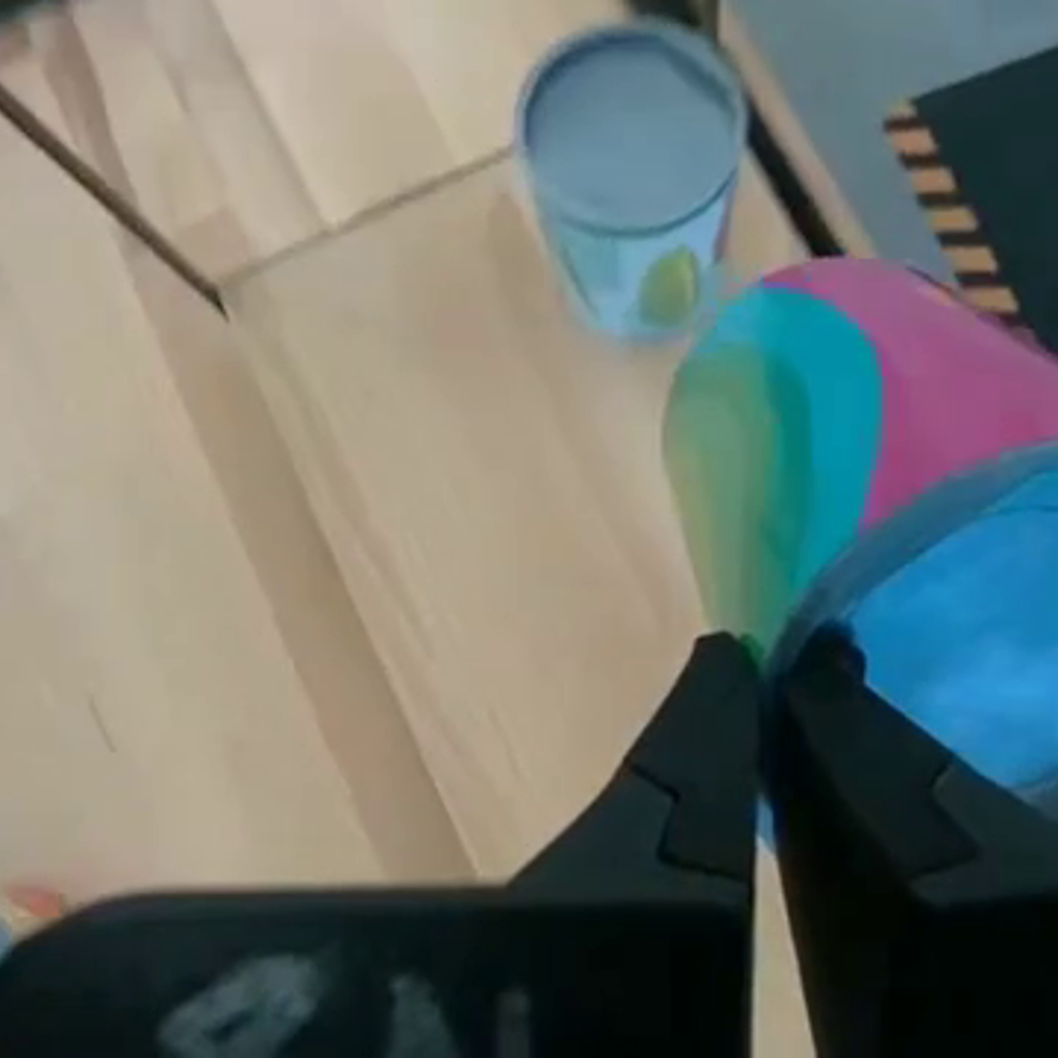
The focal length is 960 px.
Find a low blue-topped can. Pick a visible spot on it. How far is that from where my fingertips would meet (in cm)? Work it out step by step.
Where the fingertips would meet: at (759, 685), depth: about 10.9 cm
Low blue-topped can: at (633, 107), depth: about 26.9 cm
Forward = object depth - fingertip depth = 26.9 - 10.9 = 16.0 cm
Right of the fingertips: about -2.0 cm
Down from the fingertips: about -13.6 cm
Distance = sqrt(forward^2 + right^2 + down^2) = sqrt(16.0^2 + (-2.0)^2 + (-13.6)^2) = 21.1 cm
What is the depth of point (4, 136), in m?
0.41
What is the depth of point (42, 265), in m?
0.40
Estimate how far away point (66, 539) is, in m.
0.37
